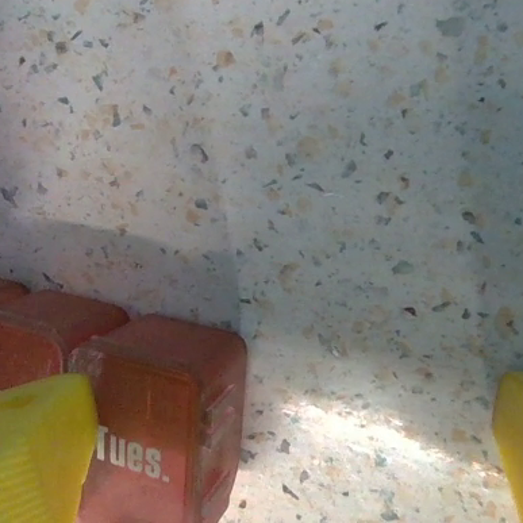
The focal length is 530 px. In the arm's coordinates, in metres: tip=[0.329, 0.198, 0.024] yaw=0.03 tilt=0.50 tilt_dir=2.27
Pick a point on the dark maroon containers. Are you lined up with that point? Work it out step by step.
Dark maroon containers: pixel (156, 408)
Spot straight below the gripper: (314, 373)
Error right in the image ≈ -0.022 m
Error up in the image ≈ 0.000 m
Image right, in the arm's axes = (cos(yaw), sin(yaw)) = (cos(0.03), sin(0.03)) = (1.000, 0.030)
Image up, in the arm's axes = (-sin(yaw), cos(yaw)) = (-0.030, 1.000)
Move = error right × image right + error up × image up = -0.022 × (1.000, 0.030) + 0.000 × (-0.030, 1.000) = (-0.022, -0.001) m
Goal = tip + move = (0.329, 0.198) + (-0.022, -0.001) = (0.307, 0.197) m
Distance to move = √((-0.022)² + (-0.001)²) = 0.022 m
Lined up (within 0.02 m)? 0.022 ≥ 0.02, so no
